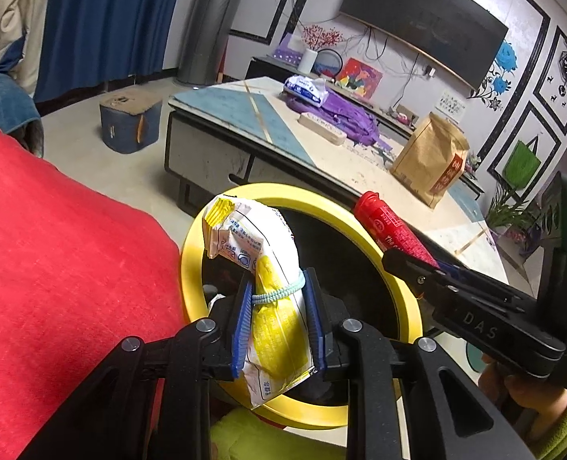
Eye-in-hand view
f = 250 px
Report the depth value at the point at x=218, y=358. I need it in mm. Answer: I'd say 67 mm.
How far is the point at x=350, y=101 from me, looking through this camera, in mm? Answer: Close to 1453 mm.
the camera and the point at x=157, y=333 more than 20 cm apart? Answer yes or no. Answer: No.
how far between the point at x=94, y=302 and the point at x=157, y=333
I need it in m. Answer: roughly 0.04 m
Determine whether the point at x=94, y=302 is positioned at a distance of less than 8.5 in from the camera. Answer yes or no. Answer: Yes.
